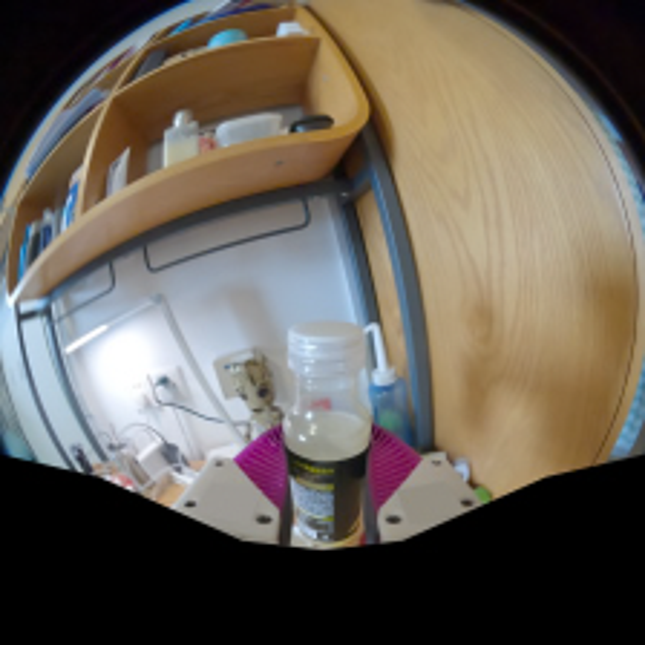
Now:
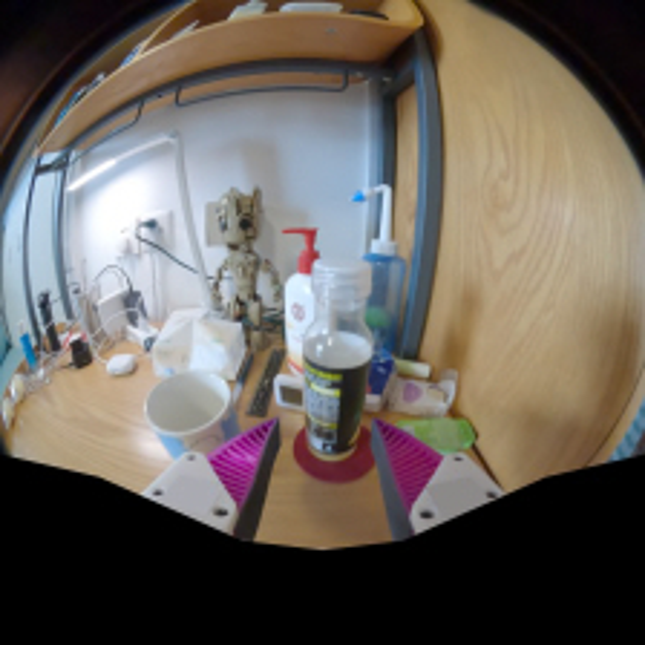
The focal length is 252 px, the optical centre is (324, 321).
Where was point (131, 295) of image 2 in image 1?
[168, 448]
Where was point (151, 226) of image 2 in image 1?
[164, 383]
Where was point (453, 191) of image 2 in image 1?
[433, 317]
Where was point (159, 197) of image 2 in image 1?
[162, 354]
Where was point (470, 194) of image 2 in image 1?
[450, 323]
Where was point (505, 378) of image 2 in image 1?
[501, 460]
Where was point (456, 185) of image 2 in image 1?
[435, 312]
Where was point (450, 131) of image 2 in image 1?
[420, 254]
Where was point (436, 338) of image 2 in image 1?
[445, 433]
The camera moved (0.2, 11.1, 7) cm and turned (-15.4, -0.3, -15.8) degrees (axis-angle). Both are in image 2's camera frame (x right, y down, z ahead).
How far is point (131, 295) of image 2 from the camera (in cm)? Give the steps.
In image 1: (168, 448)
Lens distortion: too large to triangulate
Depth ≈ 40.1 cm
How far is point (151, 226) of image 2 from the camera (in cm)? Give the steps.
In image 1: (164, 383)
Lens distortion: too large to triangulate
Depth ≈ 41.2 cm
